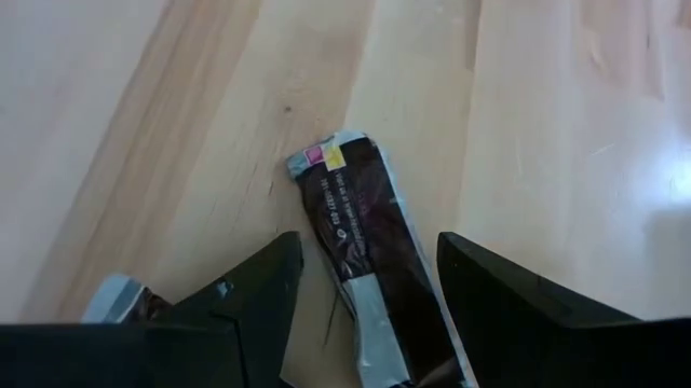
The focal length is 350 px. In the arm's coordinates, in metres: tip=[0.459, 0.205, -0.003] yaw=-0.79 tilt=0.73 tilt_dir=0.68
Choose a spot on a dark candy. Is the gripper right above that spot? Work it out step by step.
Dark candy: at (362, 233)
Spot straight below the gripper: (377, 251)
Error right in the picture ≈ -0.006 m
Error up in the picture ≈ 0.002 m
Picture right, in the arm's axes = (cos(yaw), sin(yaw)) = (cos(-0.79), sin(-0.79)) = (0.704, -0.710)
Picture up, in the arm's axes = (-sin(yaw), cos(yaw)) = (0.710, 0.704)
Move = error right × picture right + error up × picture up = -0.006 × (0.704, -0.710) + 0.002 × (0.710, 0.704) = (-0.003, 0.006) m
Goal = tip + move = (0.459, 0.205) + (-0.003, 0.006) = (0.456, 0.211) m
Length of the move = √((-0.003)² + 0.006²) = 0.007 m
Lined up (within 0.02 m)? 0.007 < 0.02, so yes
